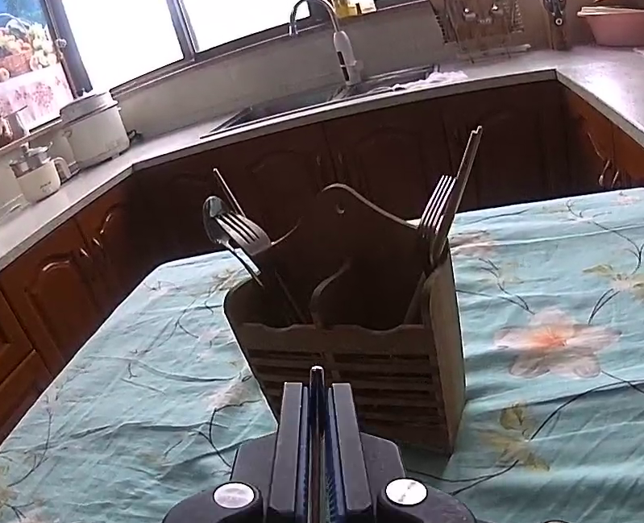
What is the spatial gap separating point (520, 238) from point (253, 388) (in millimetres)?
348

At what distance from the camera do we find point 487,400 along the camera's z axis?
1.201 feet

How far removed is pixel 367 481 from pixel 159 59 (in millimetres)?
2471

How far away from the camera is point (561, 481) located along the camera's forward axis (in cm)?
27.5

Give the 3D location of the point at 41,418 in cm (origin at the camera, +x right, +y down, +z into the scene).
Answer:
(-32.8, 18.4, 49.6)

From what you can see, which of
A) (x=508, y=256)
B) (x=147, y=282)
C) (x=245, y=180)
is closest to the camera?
(x=508, y=256)

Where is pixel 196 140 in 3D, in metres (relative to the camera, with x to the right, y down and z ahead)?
(-0.435, -0.421, 1.658)

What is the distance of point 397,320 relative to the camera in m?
0.35

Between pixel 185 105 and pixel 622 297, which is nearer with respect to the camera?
pixel 622 297

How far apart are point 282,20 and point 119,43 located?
33.91 inches

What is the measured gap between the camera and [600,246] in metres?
0.49

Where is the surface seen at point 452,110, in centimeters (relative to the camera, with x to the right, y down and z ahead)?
(36.8, -42.4, 132.5)

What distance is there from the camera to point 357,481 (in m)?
0.08

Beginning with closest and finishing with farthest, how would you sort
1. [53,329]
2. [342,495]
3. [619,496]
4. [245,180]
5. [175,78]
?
[342,495]
[619,496]
[53,329]
[245,180]
[175,78]

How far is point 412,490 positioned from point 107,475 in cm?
41.3

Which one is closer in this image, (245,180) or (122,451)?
(122,451)

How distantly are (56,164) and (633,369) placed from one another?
1964mm

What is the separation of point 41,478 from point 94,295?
1103mm

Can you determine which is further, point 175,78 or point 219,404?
point 175,78

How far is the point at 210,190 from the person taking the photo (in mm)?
1627

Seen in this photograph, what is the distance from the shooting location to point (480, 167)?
139.3 cm

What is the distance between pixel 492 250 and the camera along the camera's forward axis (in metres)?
0.55

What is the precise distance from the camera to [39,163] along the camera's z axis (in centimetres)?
162.0
